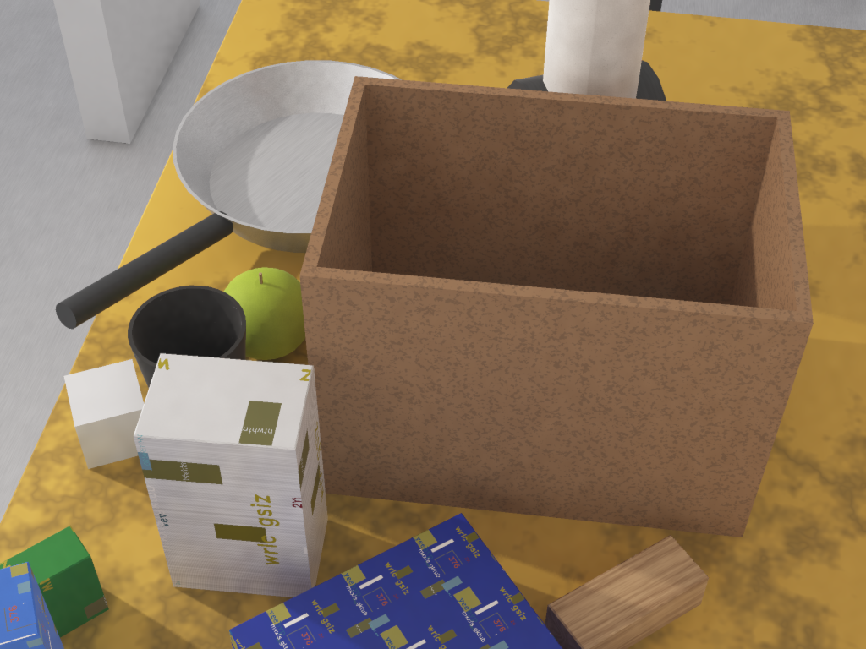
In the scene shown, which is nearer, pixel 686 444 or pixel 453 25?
pixel 686 444

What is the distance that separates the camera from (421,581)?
79.7cm

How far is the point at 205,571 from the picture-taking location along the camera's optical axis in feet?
2.76

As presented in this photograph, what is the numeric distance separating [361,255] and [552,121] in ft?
0.57

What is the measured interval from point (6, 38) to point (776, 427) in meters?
2.33

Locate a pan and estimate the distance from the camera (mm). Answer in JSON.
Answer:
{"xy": [244, 170], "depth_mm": 1153}

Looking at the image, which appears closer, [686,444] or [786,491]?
[686,444]

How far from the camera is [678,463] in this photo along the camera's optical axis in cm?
84.0

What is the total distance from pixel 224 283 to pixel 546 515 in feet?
1.13

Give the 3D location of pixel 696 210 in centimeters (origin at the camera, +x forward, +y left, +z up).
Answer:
(93.0, -19.3, 8.3)

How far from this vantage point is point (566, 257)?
0.98m

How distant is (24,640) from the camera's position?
0.63m

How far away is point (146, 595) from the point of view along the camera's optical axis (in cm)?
85.7

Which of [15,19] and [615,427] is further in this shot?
[15,19]

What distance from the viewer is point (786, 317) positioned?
28.91 inches

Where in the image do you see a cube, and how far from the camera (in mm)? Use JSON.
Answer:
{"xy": [106, 411], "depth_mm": 901}

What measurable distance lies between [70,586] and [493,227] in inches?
15.70

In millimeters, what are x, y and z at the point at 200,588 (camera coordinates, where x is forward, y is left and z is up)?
(859, 157, -178)

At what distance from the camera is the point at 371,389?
0.82 m
